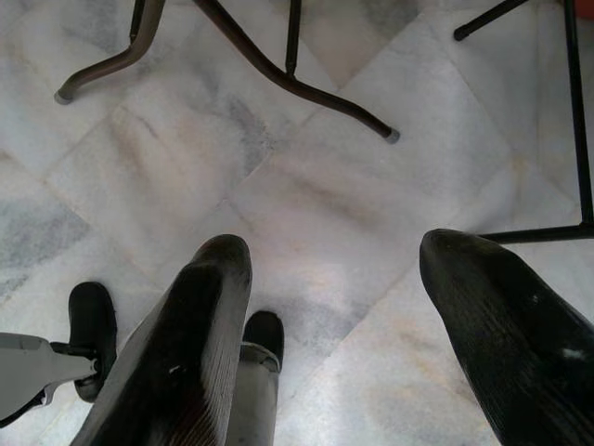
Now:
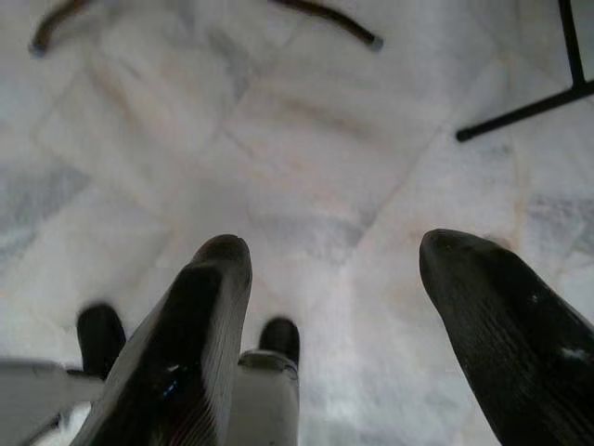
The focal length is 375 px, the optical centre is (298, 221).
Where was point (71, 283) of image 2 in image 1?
[51, 334]
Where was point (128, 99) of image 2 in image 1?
[141, 156]
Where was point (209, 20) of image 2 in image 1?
[232, 90]
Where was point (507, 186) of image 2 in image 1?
hidden
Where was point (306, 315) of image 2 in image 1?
[283, 403]
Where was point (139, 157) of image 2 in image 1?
[142, 215]
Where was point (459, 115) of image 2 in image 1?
[466, 218]
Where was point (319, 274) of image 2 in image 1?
[302, 362]
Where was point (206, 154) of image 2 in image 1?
[208, 222]
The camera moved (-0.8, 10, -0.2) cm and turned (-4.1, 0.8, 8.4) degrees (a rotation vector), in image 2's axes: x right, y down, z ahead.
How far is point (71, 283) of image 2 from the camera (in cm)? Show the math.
In image 1: (51, 334)
Lens distortion: small
With the camera's turn undone = (51, 334) rotated by (4.1, -0.8, -8.4) degrees = (66, 341)
Disparity in y = 341 - 283 = 58 px
Pixels from centre = 341 - 221 = 120 px
Depth = (focal length * move down - pixels from centre * move ahead) / disparity = (375 * 10 - 120 * (-0.2)) / 58 = (3750 - (-24)) / 58 = 3774 / 58 = 65.1 cm
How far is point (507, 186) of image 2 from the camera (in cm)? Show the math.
In image 1: hidden, so can't triangulate
Depth ≈ 69.3 cm
